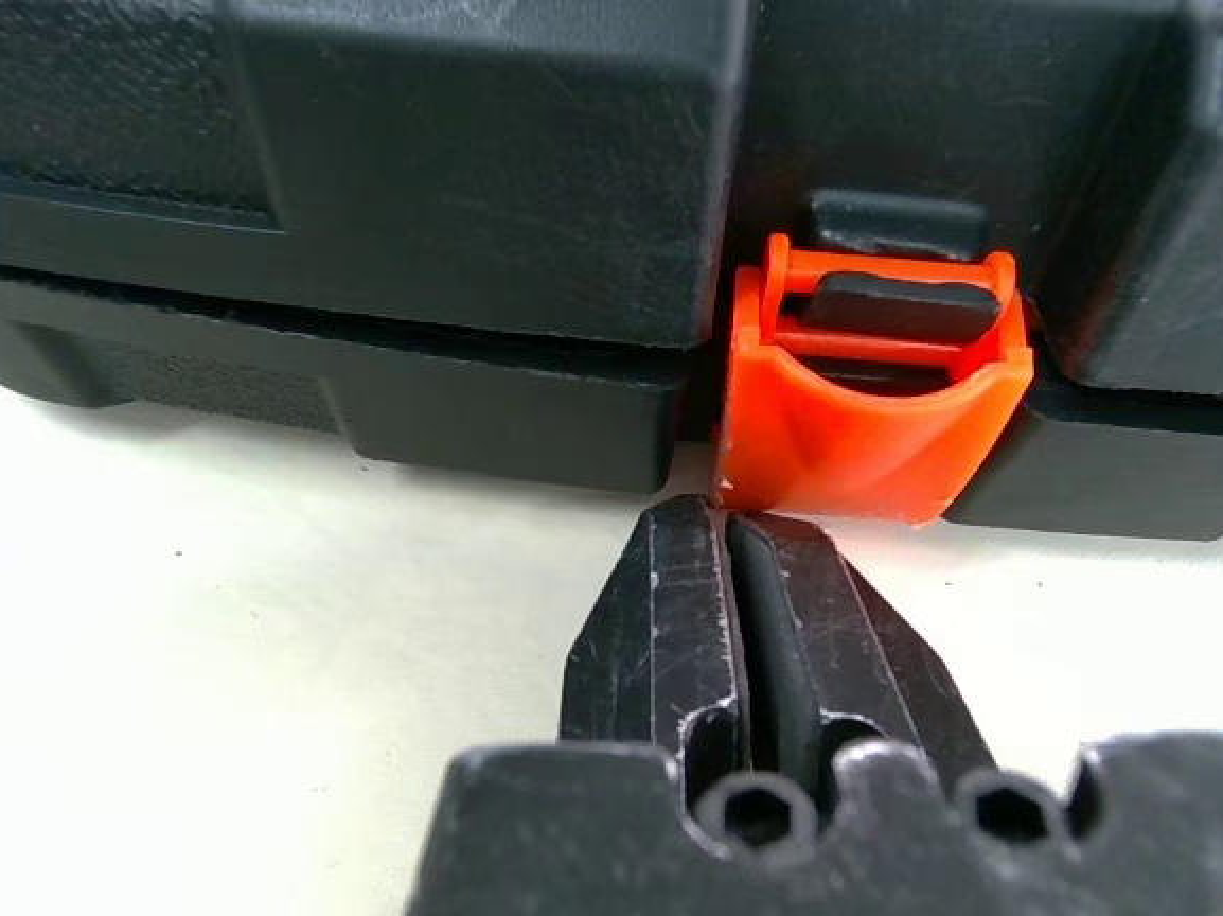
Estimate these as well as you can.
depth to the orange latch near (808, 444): 76mm
